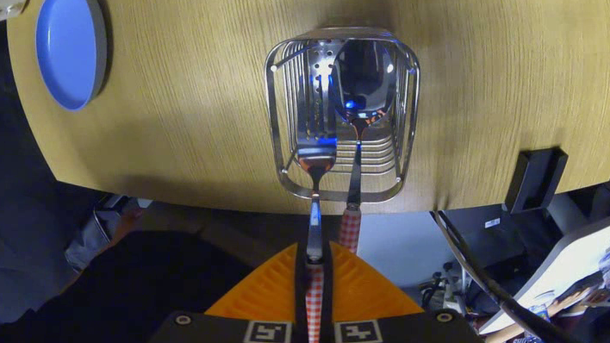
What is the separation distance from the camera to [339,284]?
10.4cm

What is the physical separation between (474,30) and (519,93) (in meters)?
0.076

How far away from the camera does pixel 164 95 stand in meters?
0.280

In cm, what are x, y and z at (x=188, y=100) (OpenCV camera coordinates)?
(-12.7, -8.4, 27.7)

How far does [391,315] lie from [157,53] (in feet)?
1.042

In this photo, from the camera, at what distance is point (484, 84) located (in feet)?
0.615

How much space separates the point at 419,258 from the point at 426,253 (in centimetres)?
3.7

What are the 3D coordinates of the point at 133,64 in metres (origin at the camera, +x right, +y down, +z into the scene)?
(-0.202, -0.133, 0.262)

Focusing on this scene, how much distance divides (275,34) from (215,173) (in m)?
0.206

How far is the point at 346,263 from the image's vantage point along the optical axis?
0.399ft

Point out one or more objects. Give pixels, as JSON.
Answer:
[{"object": "round blue plate", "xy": [70, 45]}, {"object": "chrome wire cutlery holder", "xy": [378, 165]}, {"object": "steel fork", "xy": [315, 190]}]

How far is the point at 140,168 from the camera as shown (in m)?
0.378

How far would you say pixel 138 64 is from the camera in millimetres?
261

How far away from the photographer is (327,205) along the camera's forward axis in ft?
1.048

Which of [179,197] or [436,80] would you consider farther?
[179,197]

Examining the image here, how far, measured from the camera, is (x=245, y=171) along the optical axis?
1.059 ft

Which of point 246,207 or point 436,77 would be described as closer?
point 436,77

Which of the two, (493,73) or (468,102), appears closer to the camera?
(493,73)
